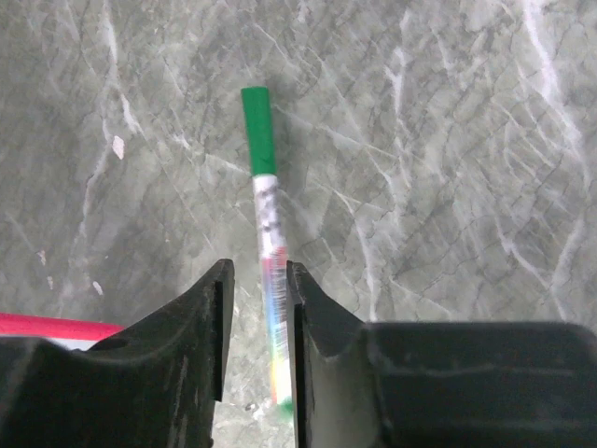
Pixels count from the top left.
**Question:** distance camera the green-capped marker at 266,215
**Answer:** It's 176 millimeters away.

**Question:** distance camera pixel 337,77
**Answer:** It's 177 millimeters away.

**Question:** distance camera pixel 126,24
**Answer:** It's 196 millimeters away.

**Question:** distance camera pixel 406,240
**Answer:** It's 174 millimeters away.

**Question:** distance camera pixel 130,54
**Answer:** It's 197 millimeters away.

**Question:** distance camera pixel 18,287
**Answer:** It's 222 millimeters away.

